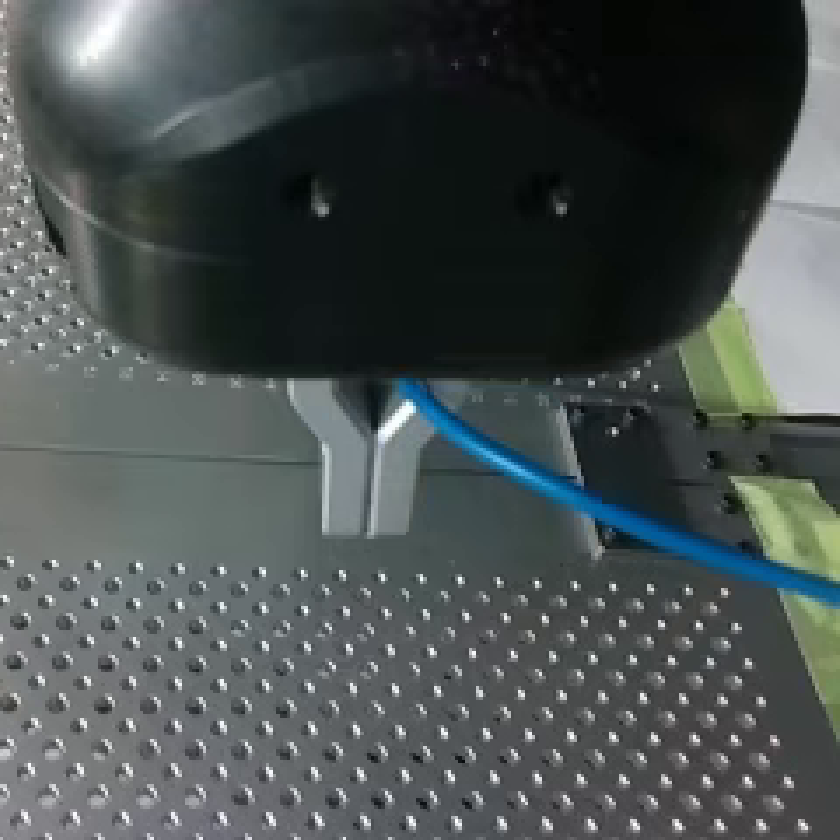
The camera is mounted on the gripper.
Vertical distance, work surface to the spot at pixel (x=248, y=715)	0.0 centimetres
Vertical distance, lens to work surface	43.9 centimetres
